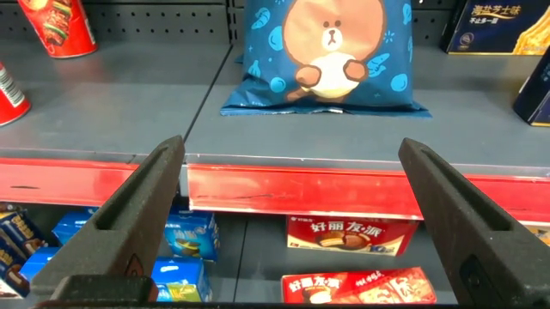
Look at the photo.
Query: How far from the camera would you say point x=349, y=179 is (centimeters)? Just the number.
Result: 22.9
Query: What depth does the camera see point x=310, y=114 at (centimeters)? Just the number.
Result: 29.1
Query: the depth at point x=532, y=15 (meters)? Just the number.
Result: 0.373
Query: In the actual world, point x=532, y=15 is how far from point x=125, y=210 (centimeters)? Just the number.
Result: 53.1
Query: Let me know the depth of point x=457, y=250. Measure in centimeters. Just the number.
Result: 8.3
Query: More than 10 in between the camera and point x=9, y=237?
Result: yep
